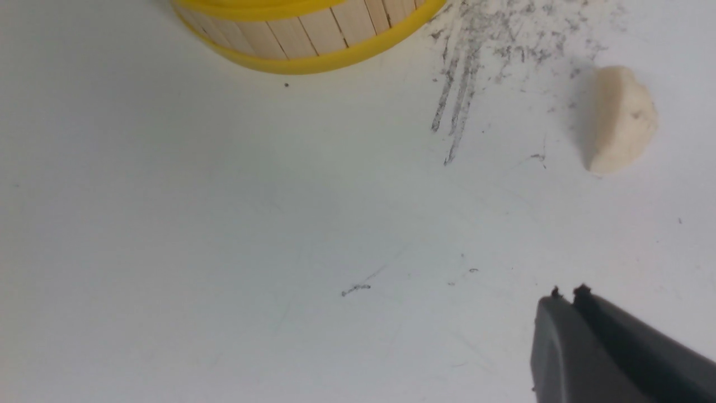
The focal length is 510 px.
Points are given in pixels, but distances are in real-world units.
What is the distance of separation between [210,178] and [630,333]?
26.0 centimetres

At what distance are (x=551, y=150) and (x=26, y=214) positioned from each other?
1.078 feet

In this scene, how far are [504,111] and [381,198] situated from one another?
8.1 cm

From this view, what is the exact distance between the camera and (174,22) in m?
0.35

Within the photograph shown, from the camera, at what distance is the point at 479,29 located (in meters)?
0.29

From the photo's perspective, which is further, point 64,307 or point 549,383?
point 64,307

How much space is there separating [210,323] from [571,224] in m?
0.20

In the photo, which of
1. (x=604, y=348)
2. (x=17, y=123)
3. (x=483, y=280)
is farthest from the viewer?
(x=17, y=123)

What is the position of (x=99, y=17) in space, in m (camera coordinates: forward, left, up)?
(0.365, 0.185, 0.138)

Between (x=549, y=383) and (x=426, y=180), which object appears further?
(x=426, y=180)

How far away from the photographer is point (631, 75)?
0.25 meters

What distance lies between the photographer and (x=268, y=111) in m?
0.31

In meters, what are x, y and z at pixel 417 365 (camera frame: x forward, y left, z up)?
(0.251, -0.029, -0.076)

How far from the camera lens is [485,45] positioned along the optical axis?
0.933 feet

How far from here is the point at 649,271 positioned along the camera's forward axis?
234mm

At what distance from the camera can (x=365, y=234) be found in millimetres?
275

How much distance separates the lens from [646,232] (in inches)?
9.42

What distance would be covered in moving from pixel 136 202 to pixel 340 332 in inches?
6.15

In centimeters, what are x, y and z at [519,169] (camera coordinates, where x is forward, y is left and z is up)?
(26.2, -8.3, 2.1)

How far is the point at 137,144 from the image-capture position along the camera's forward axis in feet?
1.08

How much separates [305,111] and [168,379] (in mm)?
171

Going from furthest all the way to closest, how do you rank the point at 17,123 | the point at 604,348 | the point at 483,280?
the point at 17,123 → the point at 483,280 → the point at 604,348
